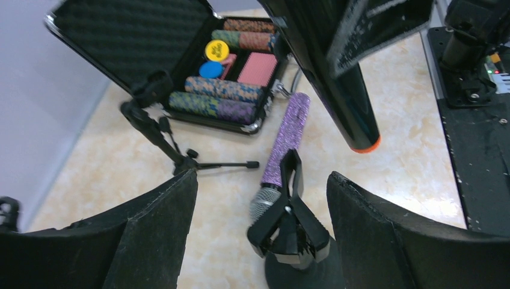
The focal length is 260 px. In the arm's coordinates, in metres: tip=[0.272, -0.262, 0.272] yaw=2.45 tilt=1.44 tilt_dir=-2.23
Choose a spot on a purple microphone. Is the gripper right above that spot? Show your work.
Purple microphone: pixel (288, 138)
Going straight down, the gripper lands at: (270, 198)
Error right in the image ≈ -0.005 m, after correcting for the viewing angle (in raw pixels, the point is right of the landing spot)
Error up in the image ≈ 0.172 m
Image right, in the arm's axes = (cos(yaw), sin(yaw)) = (cos(2.45), sin(2.45)) = (-0.770, 0.638)
Image up, in the arm's axes = (-sin(yaw), cos(yaw)) = (-0.638, -0.770)
Move = error right × image right + error up × image up = -0.005 × (-0.770, 0.638) + 0.172 × (-0.638, -0.770) = (-0.106, -0.136) m
New position = tip + move = (0.272, -0.262) + (-0.106, -0.136) = (0.166, -0.398) m
Length of the move = √((-0.106)² + (-0.136)²) = 0.172 m
Lined up (within 0.02 m)? 0.172 ≥ 0.02, so no
